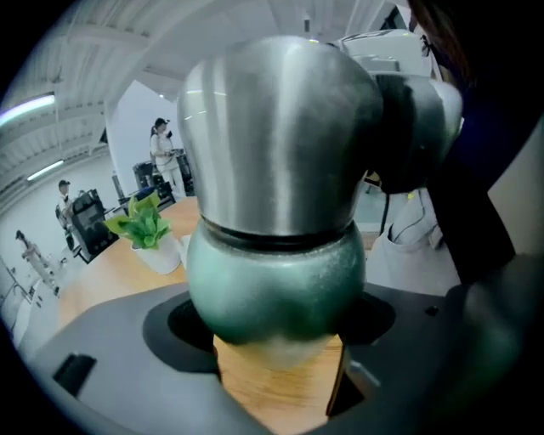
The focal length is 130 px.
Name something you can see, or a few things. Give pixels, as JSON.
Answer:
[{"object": "white pot", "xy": [163, 256]}]

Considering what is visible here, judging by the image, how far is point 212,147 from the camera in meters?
0.036

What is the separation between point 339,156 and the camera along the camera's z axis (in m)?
0.036
